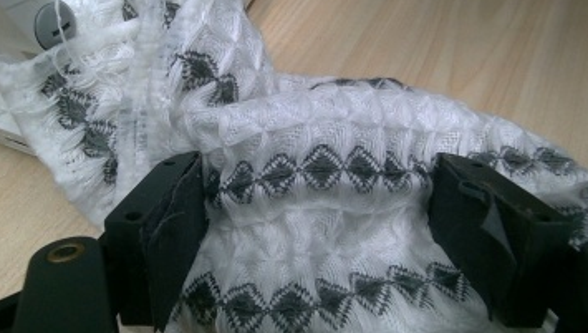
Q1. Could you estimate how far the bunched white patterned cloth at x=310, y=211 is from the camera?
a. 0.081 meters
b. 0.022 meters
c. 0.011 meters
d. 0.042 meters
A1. a

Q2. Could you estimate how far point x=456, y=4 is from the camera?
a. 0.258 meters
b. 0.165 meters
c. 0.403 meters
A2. b

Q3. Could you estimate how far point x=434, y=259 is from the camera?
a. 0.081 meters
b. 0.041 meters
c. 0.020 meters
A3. a

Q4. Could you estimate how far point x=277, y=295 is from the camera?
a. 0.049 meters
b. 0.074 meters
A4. b

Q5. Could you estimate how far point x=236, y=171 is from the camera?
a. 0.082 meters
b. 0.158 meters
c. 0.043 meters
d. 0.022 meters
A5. a

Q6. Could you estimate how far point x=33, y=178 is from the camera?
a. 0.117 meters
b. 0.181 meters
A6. a

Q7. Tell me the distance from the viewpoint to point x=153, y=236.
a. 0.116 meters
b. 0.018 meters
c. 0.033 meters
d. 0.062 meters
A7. d

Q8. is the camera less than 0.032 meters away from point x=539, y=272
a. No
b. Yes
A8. a

